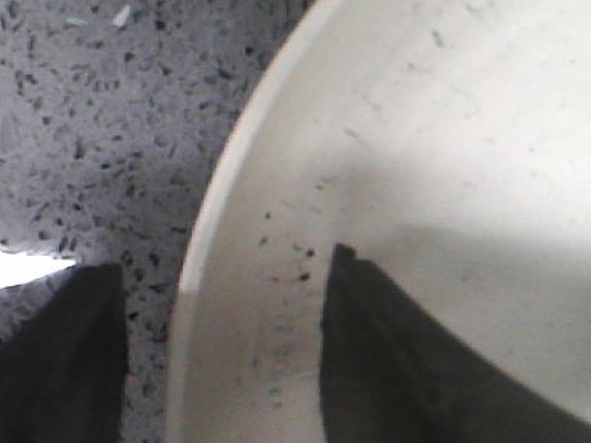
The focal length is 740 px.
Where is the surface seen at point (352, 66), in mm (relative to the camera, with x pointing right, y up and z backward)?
(9, 25, -120)

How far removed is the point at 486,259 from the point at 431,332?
44 mm

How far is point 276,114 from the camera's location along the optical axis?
0.117 metres

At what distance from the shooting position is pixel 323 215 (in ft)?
0.435

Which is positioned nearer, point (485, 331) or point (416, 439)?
point (416, 439)

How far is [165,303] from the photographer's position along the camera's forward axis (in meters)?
0.134

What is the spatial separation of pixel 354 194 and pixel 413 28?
30 mm

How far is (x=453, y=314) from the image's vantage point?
0.139 metres

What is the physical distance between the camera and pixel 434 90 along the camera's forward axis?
0.423 feet

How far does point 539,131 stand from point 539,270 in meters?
0.025

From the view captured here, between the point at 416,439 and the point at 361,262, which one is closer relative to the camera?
the point at 416,439

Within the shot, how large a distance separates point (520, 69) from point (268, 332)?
0.063 meters

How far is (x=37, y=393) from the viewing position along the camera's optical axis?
0.080m

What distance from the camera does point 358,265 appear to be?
0.120 meters

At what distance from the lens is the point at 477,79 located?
130 millimetres

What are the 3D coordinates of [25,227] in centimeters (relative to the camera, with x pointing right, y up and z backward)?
(-4.8, -0.1, -13.0)

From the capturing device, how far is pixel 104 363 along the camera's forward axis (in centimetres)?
10.5

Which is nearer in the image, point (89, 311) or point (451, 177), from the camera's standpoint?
point (89, 311)

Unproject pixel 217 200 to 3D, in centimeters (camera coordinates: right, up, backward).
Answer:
(-1.3, 0.3, -12.5)

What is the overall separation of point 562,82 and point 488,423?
75 millimetres

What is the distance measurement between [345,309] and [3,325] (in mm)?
62
